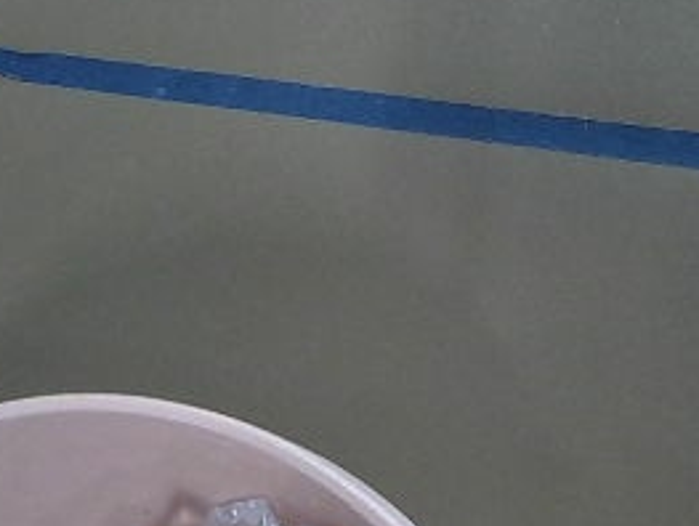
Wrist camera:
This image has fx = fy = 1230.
The spot at (62, 367) is at a depth of 379 mm.
The spot at (195, 152) has a depth from the camera of 372 mm.
The segment joining the spot at (49, 49) and the spot at (62, 367) has a length of 98 mm.
The estimated distance from the spot at (360, 391) to the spot at (195, 152) is 87 mm.
In camera coordinates, the spot at (360, 391) has a depth of 354 mm.
